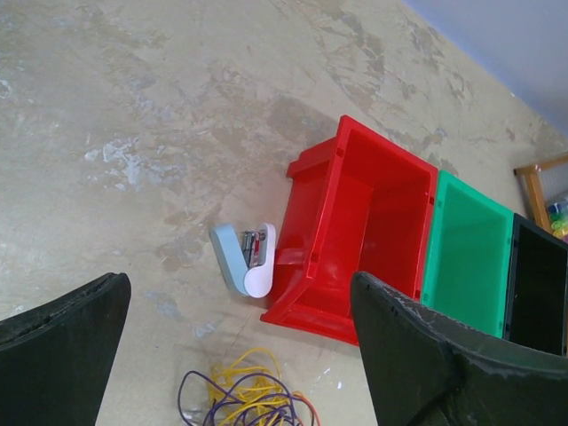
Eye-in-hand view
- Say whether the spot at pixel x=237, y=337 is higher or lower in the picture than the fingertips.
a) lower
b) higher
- a
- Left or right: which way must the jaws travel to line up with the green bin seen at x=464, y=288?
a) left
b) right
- b
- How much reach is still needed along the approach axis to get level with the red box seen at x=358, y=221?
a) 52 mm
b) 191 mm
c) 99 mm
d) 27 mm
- b
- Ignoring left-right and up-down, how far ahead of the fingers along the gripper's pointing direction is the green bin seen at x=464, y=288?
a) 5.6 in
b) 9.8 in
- a
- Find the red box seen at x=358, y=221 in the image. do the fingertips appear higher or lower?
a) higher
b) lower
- b
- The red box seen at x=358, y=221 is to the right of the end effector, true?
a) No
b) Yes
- b
